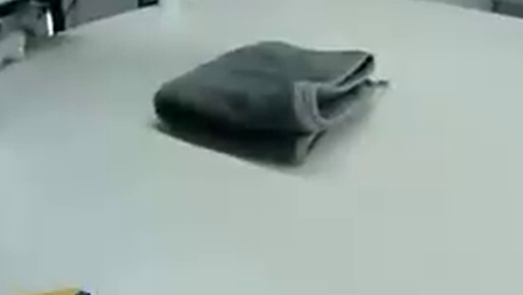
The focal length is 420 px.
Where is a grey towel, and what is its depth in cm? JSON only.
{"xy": [262, 103], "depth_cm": 34.1}
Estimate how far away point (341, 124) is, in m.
0.420
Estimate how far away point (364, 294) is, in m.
0.224
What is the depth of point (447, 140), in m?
0.397
